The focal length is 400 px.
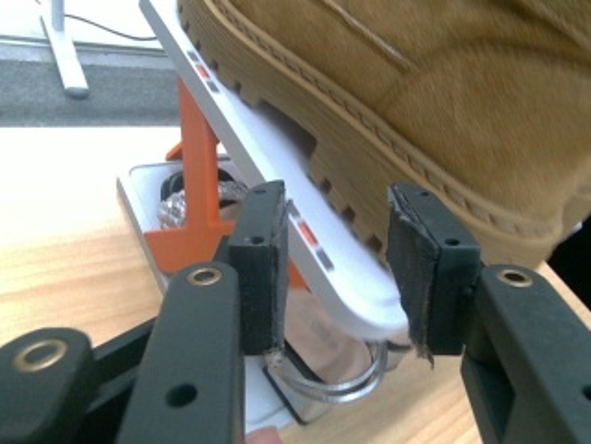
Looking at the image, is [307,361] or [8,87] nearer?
[307,361]

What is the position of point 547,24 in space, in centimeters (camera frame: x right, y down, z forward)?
(7.6, -5.9, 11.7)

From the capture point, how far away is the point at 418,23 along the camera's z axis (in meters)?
0.142

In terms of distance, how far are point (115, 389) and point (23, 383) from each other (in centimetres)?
1.3

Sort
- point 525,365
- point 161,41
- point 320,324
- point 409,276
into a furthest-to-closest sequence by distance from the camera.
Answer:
point 320,324 > point 161,41 > point 409,276 > point 525,365

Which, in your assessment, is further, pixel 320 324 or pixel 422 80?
pixel 320 324

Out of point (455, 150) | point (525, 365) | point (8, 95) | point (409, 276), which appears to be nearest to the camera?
point (525, 365)

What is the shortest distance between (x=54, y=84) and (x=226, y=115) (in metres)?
1.390

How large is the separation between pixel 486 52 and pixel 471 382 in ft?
0.351

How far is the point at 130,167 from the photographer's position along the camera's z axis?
36.3 centimetres

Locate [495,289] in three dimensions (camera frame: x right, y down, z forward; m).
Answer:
(0.035, 0.012, 0.069)

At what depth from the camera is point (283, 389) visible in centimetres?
27.3

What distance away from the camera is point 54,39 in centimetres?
138.7

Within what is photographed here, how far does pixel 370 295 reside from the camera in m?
0.155

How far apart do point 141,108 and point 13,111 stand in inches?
14.35

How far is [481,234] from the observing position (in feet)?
0.469

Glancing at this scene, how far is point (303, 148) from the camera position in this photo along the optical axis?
199 millimetres

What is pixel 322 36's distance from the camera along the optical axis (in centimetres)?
17.0

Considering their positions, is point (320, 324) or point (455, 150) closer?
point (455, 150)

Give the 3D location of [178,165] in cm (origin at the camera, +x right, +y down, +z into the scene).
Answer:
(-11.1, -5.4, 38.5)

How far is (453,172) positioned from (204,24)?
0.151m

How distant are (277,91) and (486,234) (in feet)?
0.371

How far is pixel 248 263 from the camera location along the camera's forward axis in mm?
81
